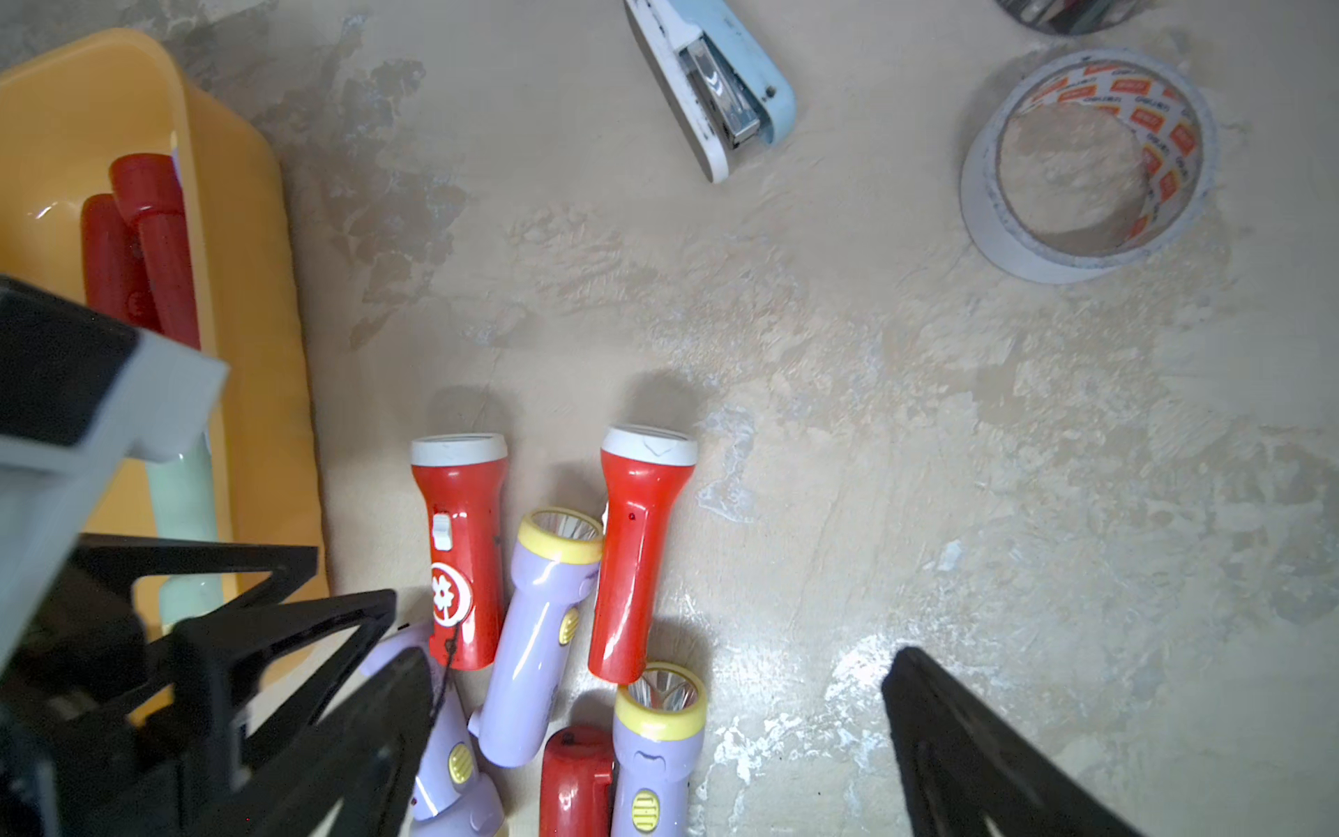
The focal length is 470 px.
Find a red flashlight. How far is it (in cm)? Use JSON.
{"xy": [457, 463], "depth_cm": 24.4}
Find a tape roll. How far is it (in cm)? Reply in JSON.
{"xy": [1123, 82], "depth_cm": 21.4}
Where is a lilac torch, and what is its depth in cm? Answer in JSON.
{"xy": [560, 538], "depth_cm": 23.4}
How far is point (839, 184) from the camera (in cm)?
25.0
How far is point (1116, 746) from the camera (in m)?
0.222
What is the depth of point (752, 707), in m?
0.252
